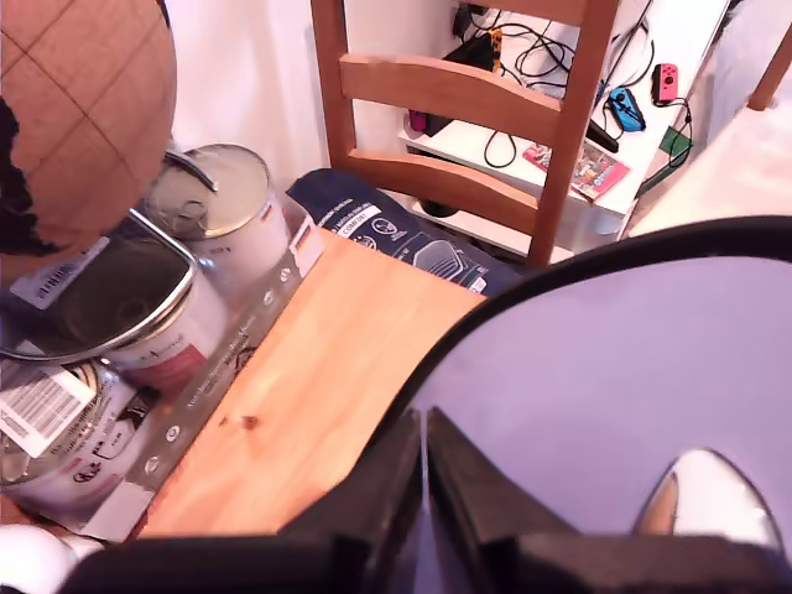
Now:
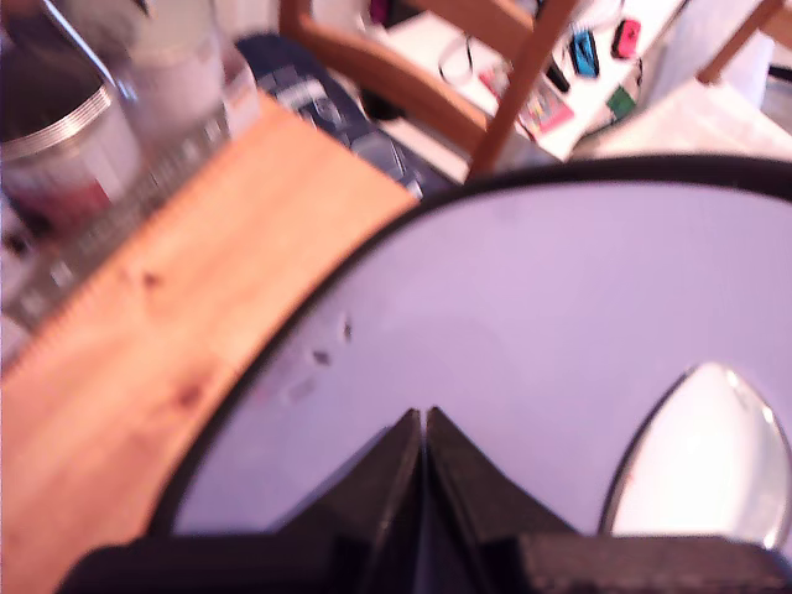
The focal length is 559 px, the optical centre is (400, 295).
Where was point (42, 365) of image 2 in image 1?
[166, 521]
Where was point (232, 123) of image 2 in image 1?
[301, 264]
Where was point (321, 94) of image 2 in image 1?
[377, 215]
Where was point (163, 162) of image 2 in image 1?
[247, 314]
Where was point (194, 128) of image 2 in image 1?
[270, 278]
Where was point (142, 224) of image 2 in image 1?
[237, 372]
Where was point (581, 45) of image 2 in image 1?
[619, 101]
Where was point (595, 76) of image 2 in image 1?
[642, 126]
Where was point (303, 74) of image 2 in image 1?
[359, 203]
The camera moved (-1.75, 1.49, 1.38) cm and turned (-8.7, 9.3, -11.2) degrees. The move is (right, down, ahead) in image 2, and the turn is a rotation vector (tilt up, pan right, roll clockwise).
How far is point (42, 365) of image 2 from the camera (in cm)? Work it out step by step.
Same point in image 1: (166, 521)
Lens distortion: small
Corrected for the turn = (166, 521) rotated by (8.7, -9.3, 11.2) degrees = (30, 383)
Disparity in y = 383 - 365 = 18 px
Pixels from centre = 383 - 295 = 88 px
Depth = (focal length × move down - pixels from centre × move ahead) / disparity = (559 × 1.49 - 88 × 1.38) / 18 = (832.91 - 121.44) / 18 = 711.47 / 18 = 39.5 cm
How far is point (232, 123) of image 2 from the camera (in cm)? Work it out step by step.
Same point in image 1: (301, 264)
Lens distortion: small
Corrected for the turn = (301, 264) rotated by (8.7, -9.3, 11.2) degrees = (218, 145)
Disparity in y = 145 - 123 = 22 px
Pixels from centre = 145 - 295 = -150 px
Depth = (focal length × move down - pixels from centre × move ahead) / disparity = (559 × 1.49 - (-150) × 1.38) / 22 = (832.91 - (-207)) / 22 = 1039.91 / 22 = 47.3 cm
